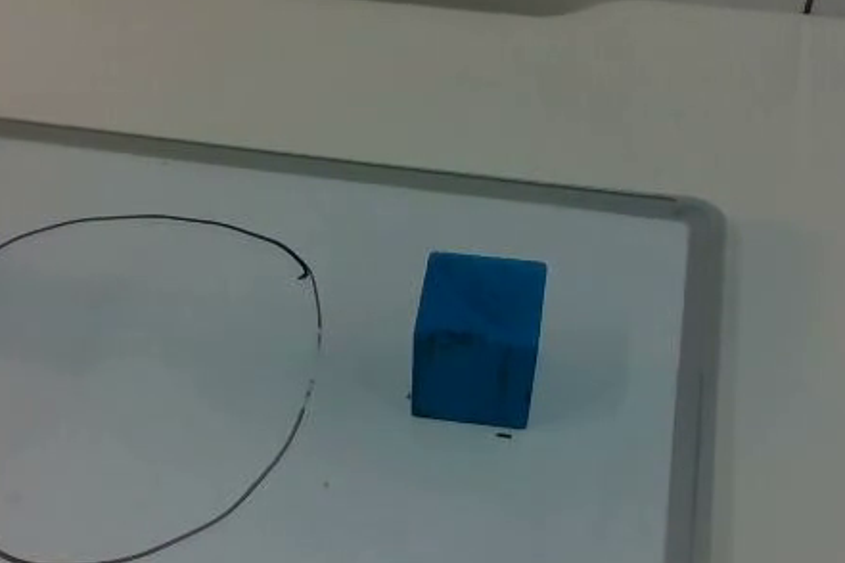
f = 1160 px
Prompt: Please estimate the real-world length of the blue cube at 479,339, taking its longest visible dimension. (Unit: cm) Return JSON.
Response: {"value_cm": 6.8}

Prompt: What's the depth to the blue cube at 479,339, in cm? Return JSON.
Response: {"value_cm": 44.7}

Prompt: Width of the blue cube at 479,339 greater than 1.9 centimeters? Return JSON.
Response: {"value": true}

